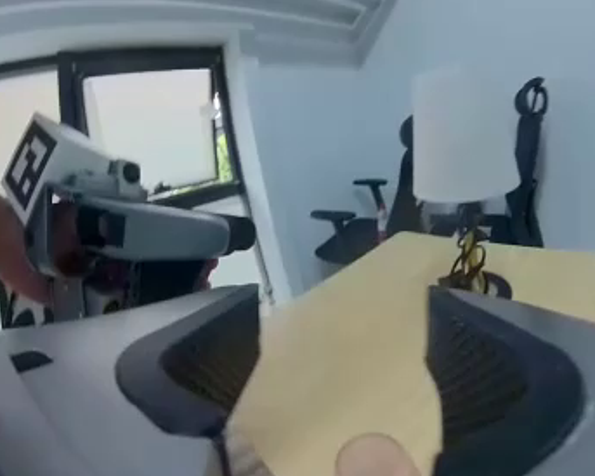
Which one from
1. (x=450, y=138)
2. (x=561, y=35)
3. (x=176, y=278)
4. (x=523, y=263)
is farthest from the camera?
(x=561, y=35)

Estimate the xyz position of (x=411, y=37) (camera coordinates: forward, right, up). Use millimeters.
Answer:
(1228, 711, 1240)

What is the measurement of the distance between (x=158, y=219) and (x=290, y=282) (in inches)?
59.41

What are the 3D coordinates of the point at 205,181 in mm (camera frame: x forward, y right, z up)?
(1803, -651, 371)

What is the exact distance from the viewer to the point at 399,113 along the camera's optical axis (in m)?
1.546

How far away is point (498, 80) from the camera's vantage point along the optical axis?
3.135 feet

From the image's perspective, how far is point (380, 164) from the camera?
1838mm

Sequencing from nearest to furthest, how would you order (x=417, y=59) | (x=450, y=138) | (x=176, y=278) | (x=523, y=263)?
1. (x=176, y=278)
2. (x=450, y=138)
3. (x=523, y=263)
4. (x=417, y=59)

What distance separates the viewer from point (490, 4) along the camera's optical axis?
77.5 centimetres

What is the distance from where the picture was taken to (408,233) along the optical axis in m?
0.736

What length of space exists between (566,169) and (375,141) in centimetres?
127.6

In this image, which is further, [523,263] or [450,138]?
[523,263]

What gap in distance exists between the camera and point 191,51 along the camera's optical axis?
4.205 feet

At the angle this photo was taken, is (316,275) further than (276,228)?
Yes

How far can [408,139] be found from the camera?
102.2 centimetres

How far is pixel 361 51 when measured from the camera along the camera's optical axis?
1.590 meters

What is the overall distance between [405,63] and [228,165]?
53.42 inches

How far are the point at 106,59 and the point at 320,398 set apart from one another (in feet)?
5.613

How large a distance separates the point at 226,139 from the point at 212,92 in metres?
0.355

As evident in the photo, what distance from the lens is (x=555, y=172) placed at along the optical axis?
930 mm

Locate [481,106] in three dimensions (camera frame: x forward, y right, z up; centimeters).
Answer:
(24.1, 22.3, 14.8)

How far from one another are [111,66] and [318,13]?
1372 mm
